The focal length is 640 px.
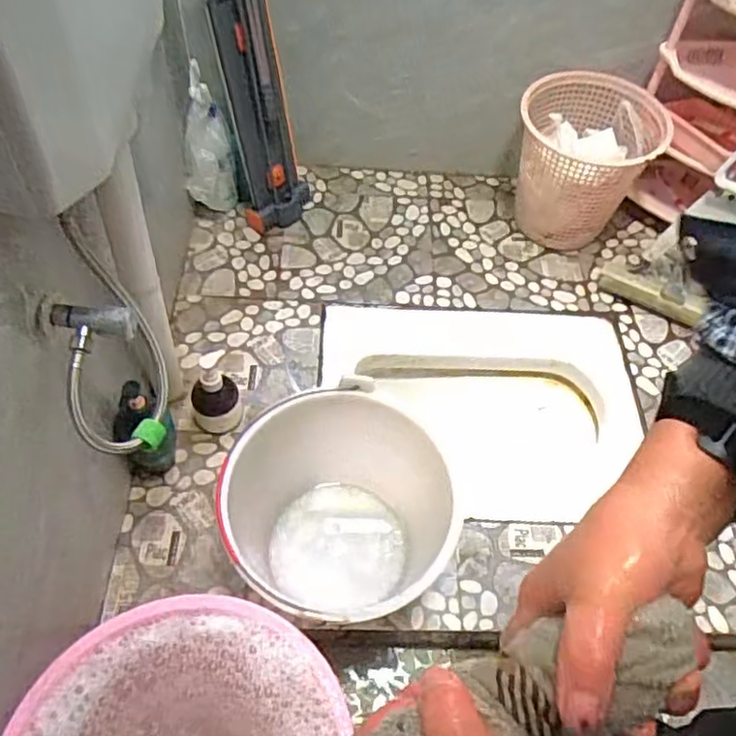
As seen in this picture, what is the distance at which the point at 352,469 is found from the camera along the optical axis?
3.148 ft

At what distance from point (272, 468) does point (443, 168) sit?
2.685 feet

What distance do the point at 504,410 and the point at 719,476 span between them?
0.893 meters

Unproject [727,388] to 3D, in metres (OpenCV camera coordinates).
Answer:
(0.178, 0.010, 0.318)

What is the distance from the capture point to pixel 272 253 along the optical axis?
1.240 meters

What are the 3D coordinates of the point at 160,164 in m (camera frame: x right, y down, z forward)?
(-0.361, -0.354, 1.120)

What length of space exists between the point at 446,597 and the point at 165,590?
1.282 feet

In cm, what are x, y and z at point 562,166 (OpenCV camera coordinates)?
(33.3, -34.6, 110.4)

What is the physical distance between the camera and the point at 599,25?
3.706 ft

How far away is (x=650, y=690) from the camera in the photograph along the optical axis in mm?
276

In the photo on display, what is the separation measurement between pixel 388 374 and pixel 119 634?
643mm

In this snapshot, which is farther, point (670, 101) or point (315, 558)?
point (670, 101)

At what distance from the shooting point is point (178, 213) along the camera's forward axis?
1195mm

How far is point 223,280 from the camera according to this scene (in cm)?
119.9

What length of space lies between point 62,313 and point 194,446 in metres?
0.396

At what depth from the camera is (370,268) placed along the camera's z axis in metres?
1.239

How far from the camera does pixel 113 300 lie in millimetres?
671

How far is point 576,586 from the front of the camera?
0.295 meters

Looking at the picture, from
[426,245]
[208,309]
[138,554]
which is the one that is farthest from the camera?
[426,245]

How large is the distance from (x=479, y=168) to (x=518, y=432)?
600 millimetres

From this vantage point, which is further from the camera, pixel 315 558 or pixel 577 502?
pixel 577 502

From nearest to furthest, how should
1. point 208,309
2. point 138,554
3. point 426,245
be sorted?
point 138,554 < point 208,309 < point 426,245
